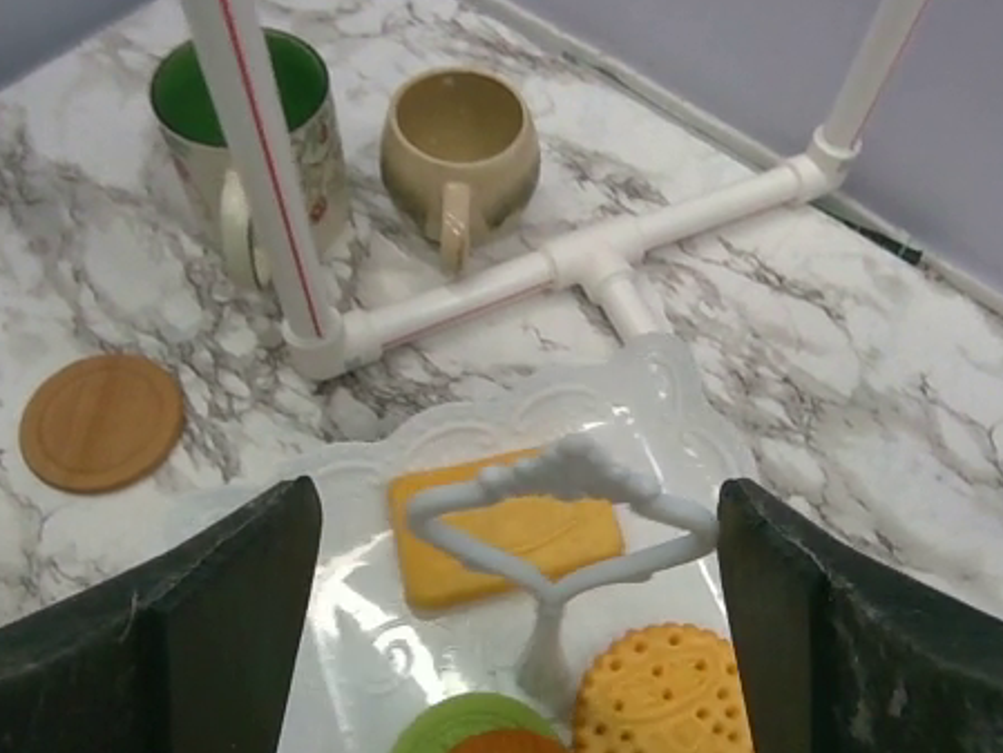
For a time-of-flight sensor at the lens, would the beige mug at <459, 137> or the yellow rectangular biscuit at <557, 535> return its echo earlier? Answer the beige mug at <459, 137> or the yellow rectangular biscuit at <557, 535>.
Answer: the yellow rectangular biscuit
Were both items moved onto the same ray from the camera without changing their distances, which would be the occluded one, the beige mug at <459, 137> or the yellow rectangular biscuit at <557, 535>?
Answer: the beige mug
